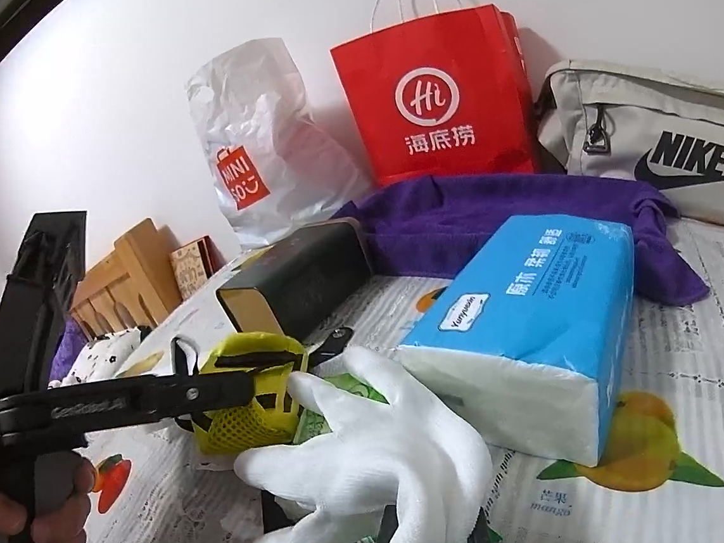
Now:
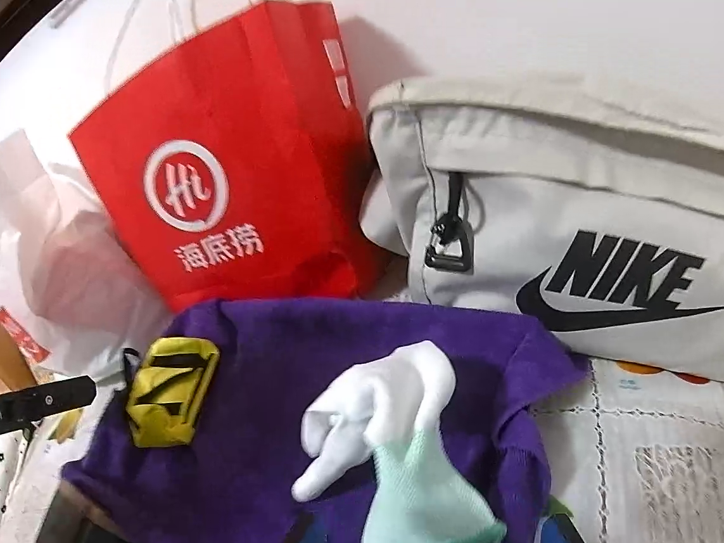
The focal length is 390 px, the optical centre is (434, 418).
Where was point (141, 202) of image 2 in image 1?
[389, 101]
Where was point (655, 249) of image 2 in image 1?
[703, 142]
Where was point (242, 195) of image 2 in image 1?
[468, 107]
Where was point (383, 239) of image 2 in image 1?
[552, 146]
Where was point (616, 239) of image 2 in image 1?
[682, 136]
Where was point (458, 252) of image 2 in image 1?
[602, 143]
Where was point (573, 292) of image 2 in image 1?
[664, 163]
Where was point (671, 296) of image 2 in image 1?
[717, 167]
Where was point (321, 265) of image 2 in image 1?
[512, 157]
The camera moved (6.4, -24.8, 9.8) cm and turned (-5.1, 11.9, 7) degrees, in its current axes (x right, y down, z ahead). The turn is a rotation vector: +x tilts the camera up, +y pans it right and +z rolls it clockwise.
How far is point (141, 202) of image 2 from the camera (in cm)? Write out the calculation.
In image 1: (389, 101)
Lens distortion: too large to triangulate
Estimated depth ≈ 22.4 cm
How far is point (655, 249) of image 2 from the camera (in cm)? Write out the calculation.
In image 1: (703, 142)
Lens distortion: too large to triangulate
Estimated depth ≈ 18.0 cm
